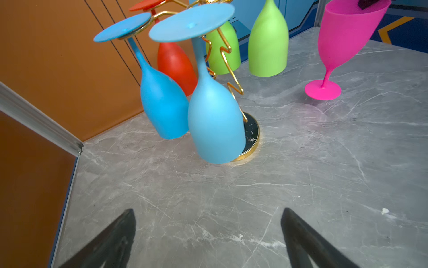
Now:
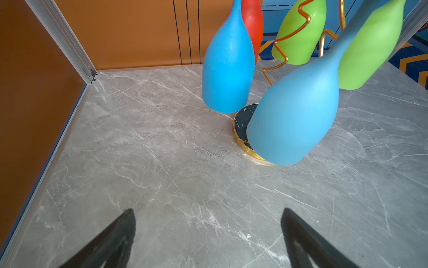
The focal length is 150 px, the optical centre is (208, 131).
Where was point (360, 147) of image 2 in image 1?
[320, 113]
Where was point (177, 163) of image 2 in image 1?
[164, 195]
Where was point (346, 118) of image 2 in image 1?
[302, 93]
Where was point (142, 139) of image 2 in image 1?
[131, 186]
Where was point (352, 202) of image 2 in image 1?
[326, 165]
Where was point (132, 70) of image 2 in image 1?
[112, 130]
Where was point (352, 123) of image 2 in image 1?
[307, 95]
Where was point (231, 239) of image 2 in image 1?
[225, 245]
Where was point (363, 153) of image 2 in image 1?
[323, 117]
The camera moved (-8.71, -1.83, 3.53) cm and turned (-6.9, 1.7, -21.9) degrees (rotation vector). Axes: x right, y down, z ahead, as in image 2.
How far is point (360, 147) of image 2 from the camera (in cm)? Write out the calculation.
In image 1: (320, 113)
Lens distortion: small
With the camera's turn undone = (320, 113) rotated by (6.9, -1.7, 21.9) degrees = (316, 137)
Parallax in x = 316 − 360 = -44 px
Pixels from centre = 316 − 208 = 108 px
Depth = (focal length × move right − pixels from centre × move ahead) ÷ parallax = (150 × (-8.71) − 108 × 3.53) ÷ (-44) = (-1306.5 − 381.24) ÷ (-44) = -1687.74 ÷ (-44) = 38.4 cm
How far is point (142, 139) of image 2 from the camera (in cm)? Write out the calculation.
In image 1: (131, 186)
Lens distortion: small
With the camera's turn undone = (131, 186) rotated by (6.9, -1.7, 21.9) degrees = (116, 135)
Parallax in x = 116 − 142 = -26 px
Pixels from centre = 116 − 208 = -92 px
Depth = (focal length × move right − pixels from centre × move ahead) ÷ parallax = (150 × (-8.71) − (-92) × 3.53) ÷ (-26) = (-1306.5 − (-324.76)) ÷ (-26) = -981.74 ÷ (-26) = 37.8 cm
